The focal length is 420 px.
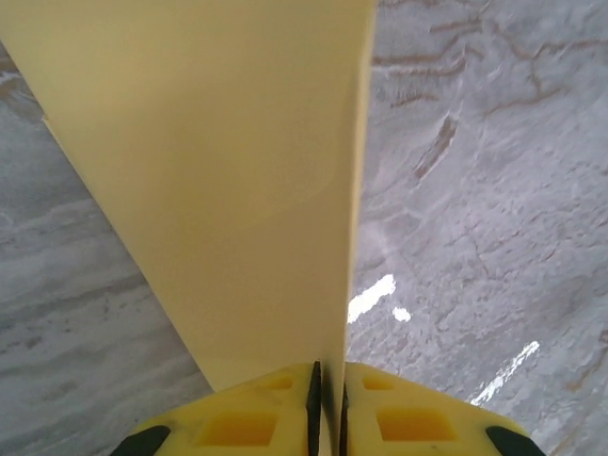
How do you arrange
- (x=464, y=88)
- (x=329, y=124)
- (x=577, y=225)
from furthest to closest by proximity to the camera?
(x=577, y=225)
(x=464, y=88)
(x=329, y=124)

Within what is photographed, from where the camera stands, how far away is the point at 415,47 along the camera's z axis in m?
0.13

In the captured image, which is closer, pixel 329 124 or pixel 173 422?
pixel 173 422

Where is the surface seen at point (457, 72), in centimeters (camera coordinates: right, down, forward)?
(4.9, -5.0, 13.2)

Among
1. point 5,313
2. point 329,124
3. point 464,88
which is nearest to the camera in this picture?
point 5,313

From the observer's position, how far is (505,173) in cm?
14.2

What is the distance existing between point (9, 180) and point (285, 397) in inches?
2.79

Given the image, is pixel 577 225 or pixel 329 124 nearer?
pixel 329 124

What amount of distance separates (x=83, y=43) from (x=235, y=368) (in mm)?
81

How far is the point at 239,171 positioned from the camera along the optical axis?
10.1 centimetres

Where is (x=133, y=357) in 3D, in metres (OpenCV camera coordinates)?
(-0.039, 0.030, 0.098)

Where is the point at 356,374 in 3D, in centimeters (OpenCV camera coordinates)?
(1.0, 2.8, 8.1)

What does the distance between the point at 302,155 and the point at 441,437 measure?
71mm

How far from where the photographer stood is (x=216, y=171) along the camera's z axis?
0.10 meters

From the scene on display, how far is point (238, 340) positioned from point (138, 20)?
0.08 meters

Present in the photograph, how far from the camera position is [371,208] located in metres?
0.12

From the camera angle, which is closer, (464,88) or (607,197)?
(464,88)

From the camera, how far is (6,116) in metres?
0.09

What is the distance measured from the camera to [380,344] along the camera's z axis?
125 mm

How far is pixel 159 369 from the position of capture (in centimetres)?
10.0

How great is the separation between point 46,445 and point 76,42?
86mm

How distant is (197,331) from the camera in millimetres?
102

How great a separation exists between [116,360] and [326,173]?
0.07 metres
